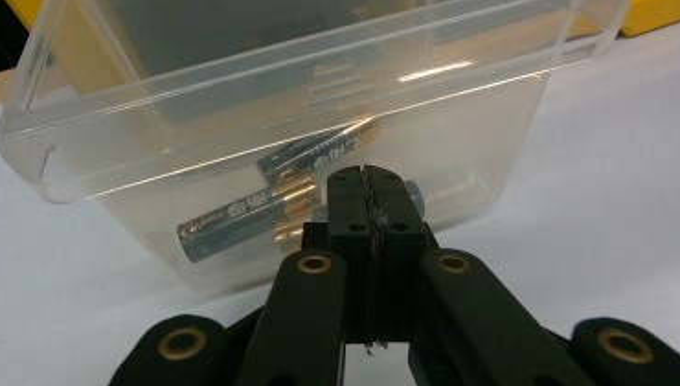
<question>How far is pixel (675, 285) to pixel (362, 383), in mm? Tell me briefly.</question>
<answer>Pixel (675, 285) and pixel (362, 383) are 110 mm apart.</answer>
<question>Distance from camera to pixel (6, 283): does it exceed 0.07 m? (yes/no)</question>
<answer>yes</answer>
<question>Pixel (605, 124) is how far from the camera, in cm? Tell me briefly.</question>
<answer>The depth of pixel (605, 124) is 18.8 cm.</answer>
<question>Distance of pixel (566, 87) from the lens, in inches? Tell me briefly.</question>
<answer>The estimated depth of pixel (566, 87) from the camera is 8.1 in.</answer>
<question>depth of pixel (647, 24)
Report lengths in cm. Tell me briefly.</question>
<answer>In this image, the depth of pixel (647, 24) is roughly 22.3 cm.</answer>
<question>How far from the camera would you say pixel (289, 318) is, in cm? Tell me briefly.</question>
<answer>The estimated depth of pixel (289, 318) from the camera is 5.8 cm.</answer>
